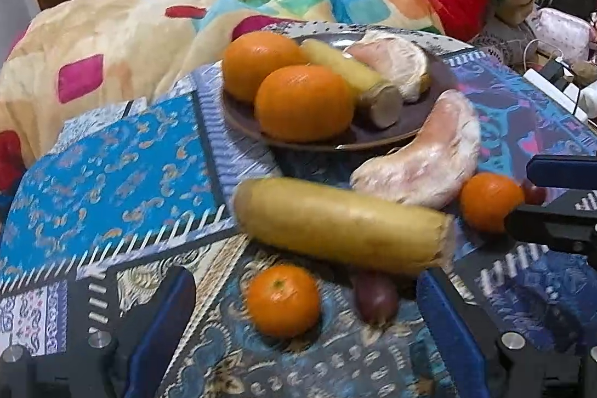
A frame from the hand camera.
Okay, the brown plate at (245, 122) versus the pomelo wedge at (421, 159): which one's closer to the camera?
pomelo wedge
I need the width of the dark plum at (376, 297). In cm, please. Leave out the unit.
2.0
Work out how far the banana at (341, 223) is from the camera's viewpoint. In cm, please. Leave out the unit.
15.1
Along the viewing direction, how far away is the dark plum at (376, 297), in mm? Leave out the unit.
144
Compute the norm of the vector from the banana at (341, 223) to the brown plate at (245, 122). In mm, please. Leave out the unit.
124
